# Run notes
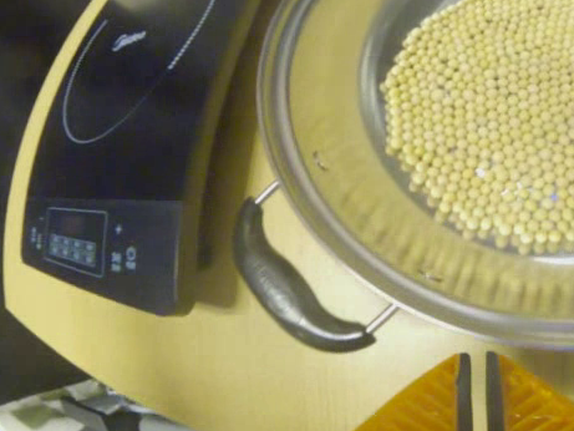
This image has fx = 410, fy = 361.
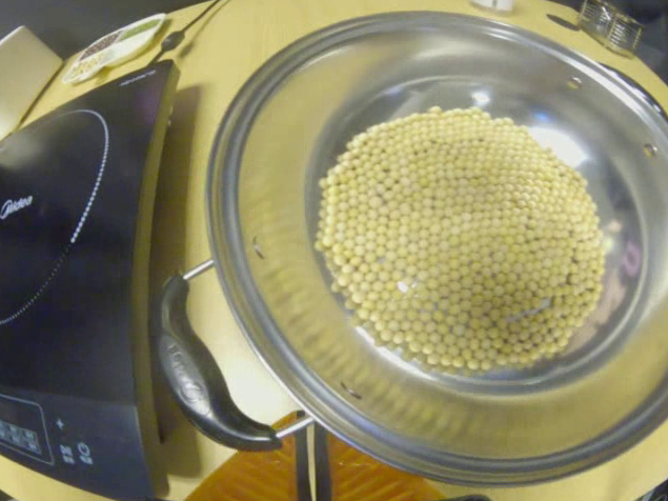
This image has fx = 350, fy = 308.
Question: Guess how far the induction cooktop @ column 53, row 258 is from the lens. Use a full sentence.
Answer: The camera depth at the induction cooktop @ column 53, row 258 is 0.154 m.

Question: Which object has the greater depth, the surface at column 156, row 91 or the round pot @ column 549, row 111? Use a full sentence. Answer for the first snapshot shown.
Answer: Of the surface at column 156, row 91 and the round pot @ column 549, row 111, the more distant from the viewpoint is the surface at column 156, row 91.

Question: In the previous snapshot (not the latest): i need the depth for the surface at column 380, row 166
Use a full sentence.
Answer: Relative to the camera, the surface at column 380, row 166 sits at a depth of 0.209 m.

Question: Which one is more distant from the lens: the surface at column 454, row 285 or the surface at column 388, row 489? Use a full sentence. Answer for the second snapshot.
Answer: Of the surface at column 454, row 285 and the surface at column 388, row 489, the camera is farther from the surface at column 454, row 285.

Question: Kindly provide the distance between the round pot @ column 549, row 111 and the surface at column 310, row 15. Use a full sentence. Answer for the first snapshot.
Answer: The 3D distance between the round pot @ column 549, row 111 and the surface at column 310, row 15 comes to 0.148 m.

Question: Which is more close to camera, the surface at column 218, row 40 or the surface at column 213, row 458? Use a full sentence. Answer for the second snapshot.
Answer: From the camera's viewpoint, the closer of the surface at column 218, row 40 and the surface at column 213, row 458 is the surface at column 213, row 458.

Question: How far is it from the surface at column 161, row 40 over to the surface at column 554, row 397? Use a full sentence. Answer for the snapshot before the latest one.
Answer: As the crow flies, the surface at column 161, row 40 to the surface at column 554, row 397 is 0.346 m.

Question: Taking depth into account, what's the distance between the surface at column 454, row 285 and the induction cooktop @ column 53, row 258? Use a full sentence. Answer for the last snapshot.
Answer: A straight line from the surface at column 454, row 285 to the induction cooktop @ column 53, row 258 would be 0.241 m long.

